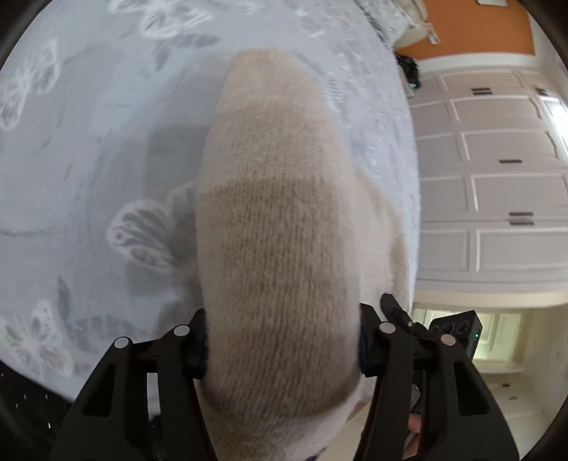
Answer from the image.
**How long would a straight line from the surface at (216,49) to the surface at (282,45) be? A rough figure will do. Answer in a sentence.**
The surface at (282,45) lies at a distance from the surface at (216,49) of about 12 centimeters.

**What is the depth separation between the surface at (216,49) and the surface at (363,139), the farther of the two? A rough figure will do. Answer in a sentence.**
The camera's distance to the surface at (363,139) is greater than its distance to the surface at (216,49) by 23 centimeters.

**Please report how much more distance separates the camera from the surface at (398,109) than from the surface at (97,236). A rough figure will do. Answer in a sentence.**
The surface at (398,109) is farther from the camera than the surface at (97,236) by 60 centimeters.

